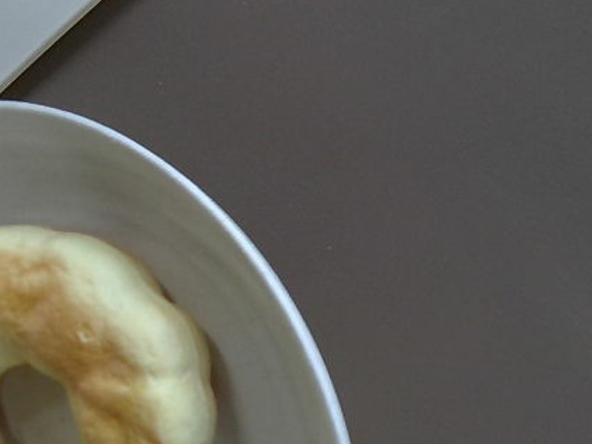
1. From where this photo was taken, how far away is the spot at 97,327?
The camera's distance to the spot at 97,327 comes out to 20.8 cm.
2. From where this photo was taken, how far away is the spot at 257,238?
The camera's distance to the spot at 257,238 comes out to 36.6 cm.
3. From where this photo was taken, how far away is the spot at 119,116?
The camera's distance to the spot at 119,116 comes out to 39.8 cm.
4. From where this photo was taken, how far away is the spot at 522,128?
The camera's distance to the spot at 522,128 comes out to 31.9 cm.
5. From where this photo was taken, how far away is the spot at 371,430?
The camera's distance to the spot at 371,430 comes out to 34.2 cm.
